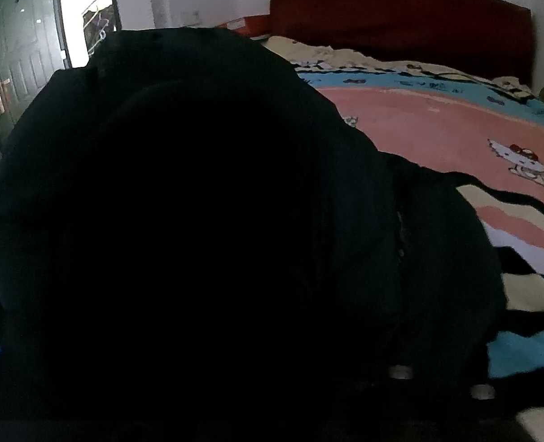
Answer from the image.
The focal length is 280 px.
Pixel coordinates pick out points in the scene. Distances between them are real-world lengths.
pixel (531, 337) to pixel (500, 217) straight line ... 192 millimetres
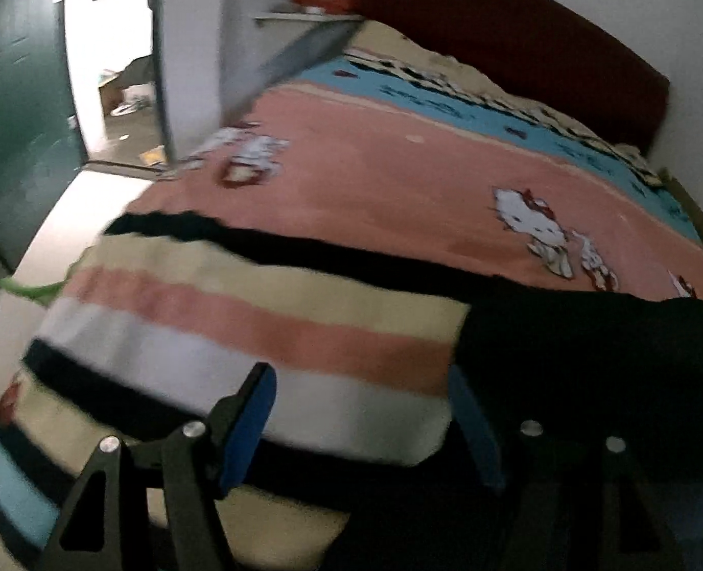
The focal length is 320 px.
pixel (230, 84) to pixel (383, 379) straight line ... 1028 millimetres
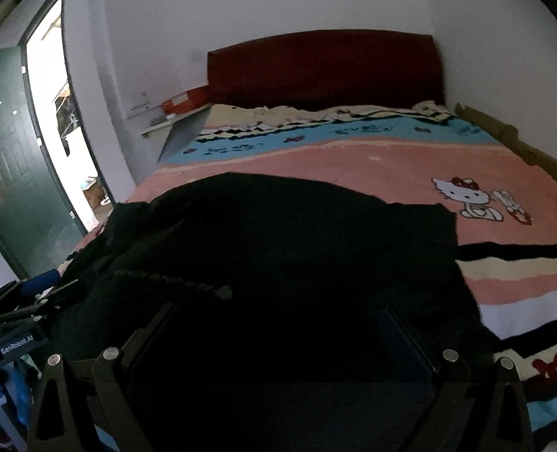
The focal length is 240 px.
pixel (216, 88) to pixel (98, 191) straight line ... 2042 millimetres
